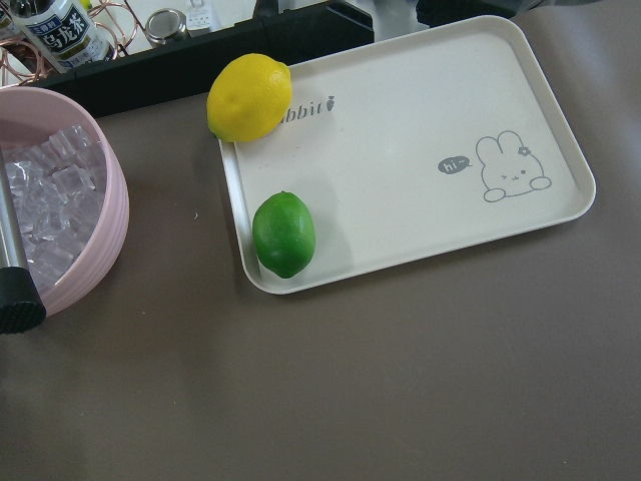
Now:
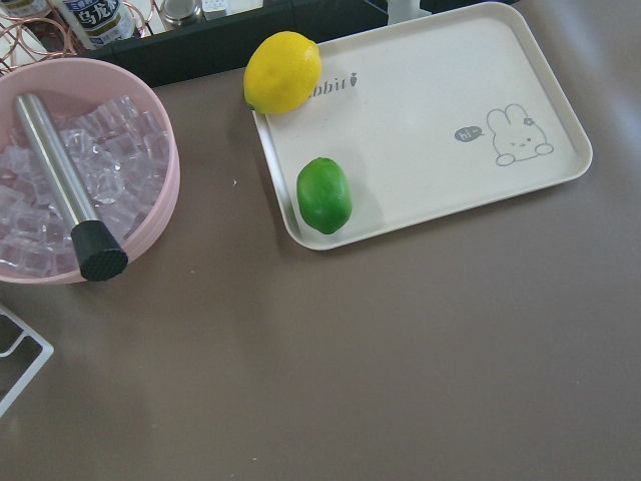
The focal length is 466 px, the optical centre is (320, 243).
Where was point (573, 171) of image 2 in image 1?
[573, 210]
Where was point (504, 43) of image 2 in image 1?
[501, 62]
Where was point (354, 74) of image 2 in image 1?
[331, 97]
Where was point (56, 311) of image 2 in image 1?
[5, 349]
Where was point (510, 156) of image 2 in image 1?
[500, 191]
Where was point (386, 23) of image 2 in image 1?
[371, 40]
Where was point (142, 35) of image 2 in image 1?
[114, 57]
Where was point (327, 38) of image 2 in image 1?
[306, 58]
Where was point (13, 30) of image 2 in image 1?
out of view
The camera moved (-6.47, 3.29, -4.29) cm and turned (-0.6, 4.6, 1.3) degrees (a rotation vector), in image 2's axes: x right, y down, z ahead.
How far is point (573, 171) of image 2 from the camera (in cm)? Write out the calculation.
In image 1: (573, 210)
Lens distortion: small
Without the rotation = (573, 210) rotated by (0.6, -4.6, -1.3) degrees = (526, 201)
Disparity in x = 526 - 573 = -47 px
Pixels from centre = 526 - 320 = 206 px
Depth = (focal length · move right - pixels from centre · move ahead) / disparity = (466 · (-6.47) - 206 · (-4.29)) / (-47) = (-3015.02 - (-883.74)) / (-47) = -2131.28 / (-47) = 45.3 cm
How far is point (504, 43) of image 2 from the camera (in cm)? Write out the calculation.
In image 1: (501, 62)
Lens distortion: small
Without the rotation = (501, 62) rotated by (0.6, -4.6, -1.3) degrees = (456, 58)
Disparity in x = 456 - 504 = -48 px
Pixels from centre = 456 - 320 = 136 px
Depth = (focal length · move right - pixels from centre · move ahead) / disparity = (466 · (-6.47) - 136 · (-4.29)) / (-48) = (-3015.02 - (-583.44)) / (-48) = -2431.58 / (-48) = 50.7 cm
